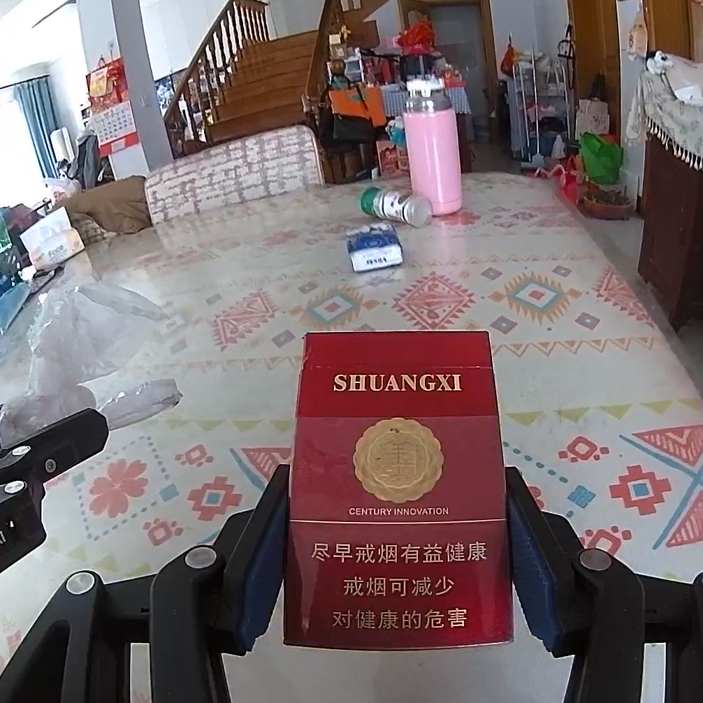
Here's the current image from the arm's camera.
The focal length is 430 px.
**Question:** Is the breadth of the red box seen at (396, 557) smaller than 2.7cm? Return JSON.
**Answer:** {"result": false}

